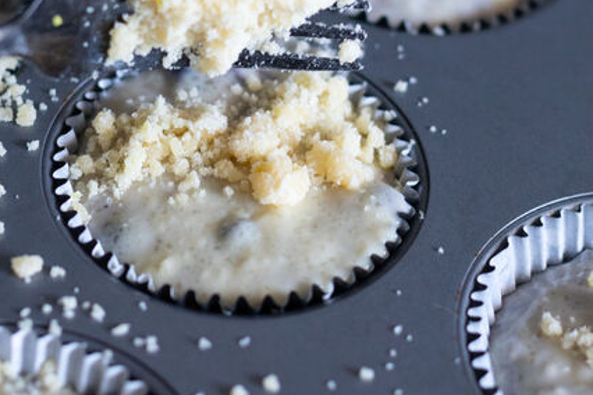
What's the camera's distance to the muffin batter seen at (237, 182) (m)? -> 0.359
How long is the crumb topping seen at (237, 142), as best you can tell (m)? -> 0.058
What is the real-world size of the white pleated paper liner seen at (213, 302) at its longest (m)? -> 0.069
length the muffin batter seen at (237, 182) please
(in m) -> 0.062
